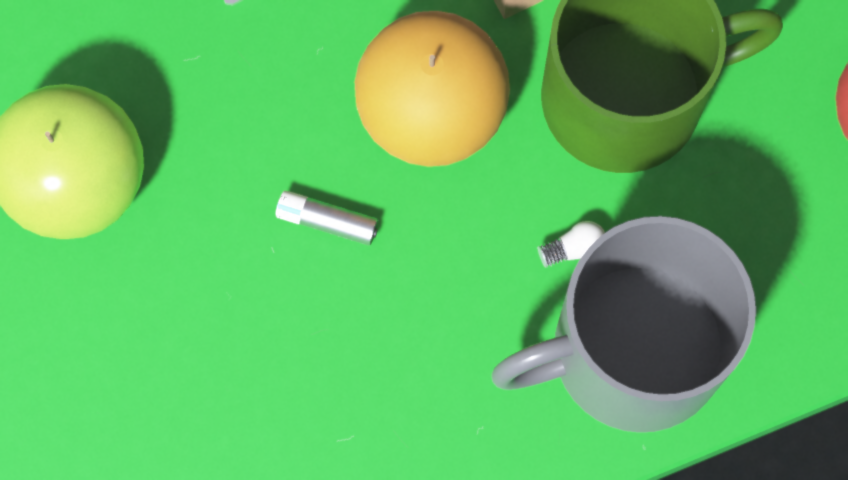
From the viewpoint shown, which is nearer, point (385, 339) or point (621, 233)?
point (621, 233)

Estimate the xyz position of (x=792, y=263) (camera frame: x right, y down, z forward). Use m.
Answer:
(0.186, 0.012, 0.958)

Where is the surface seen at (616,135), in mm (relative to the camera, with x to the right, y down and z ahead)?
(92, -50, 913)

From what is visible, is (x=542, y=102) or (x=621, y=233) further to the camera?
(x=542, y=102)

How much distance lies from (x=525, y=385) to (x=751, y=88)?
0.20 metres

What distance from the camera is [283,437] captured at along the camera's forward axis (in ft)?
3.07

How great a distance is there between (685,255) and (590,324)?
2.58 inches

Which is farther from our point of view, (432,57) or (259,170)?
(259,170)

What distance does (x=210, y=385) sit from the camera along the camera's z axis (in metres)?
0.94

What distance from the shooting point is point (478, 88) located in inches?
36.00

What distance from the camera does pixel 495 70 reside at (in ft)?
3.03

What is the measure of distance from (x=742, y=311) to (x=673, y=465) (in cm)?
10.0

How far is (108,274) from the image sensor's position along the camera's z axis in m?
0.96

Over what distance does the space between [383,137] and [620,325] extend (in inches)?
5.93

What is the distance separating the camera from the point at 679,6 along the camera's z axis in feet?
3.08

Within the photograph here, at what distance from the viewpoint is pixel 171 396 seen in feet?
3.09

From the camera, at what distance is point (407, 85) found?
0.91 metres
